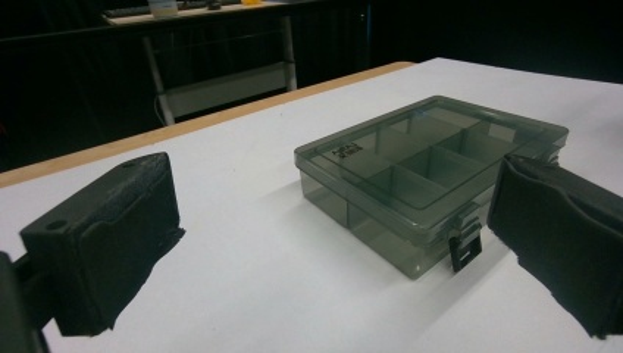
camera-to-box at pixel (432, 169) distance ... 276 mm
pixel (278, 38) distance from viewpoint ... 1729 mm
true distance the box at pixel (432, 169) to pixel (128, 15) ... 1336 mm
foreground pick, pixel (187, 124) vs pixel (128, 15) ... pixel (187, 124)
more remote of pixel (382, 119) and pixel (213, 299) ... pixel (382, 119)
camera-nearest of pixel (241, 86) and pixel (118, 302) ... pixel (118, 302)
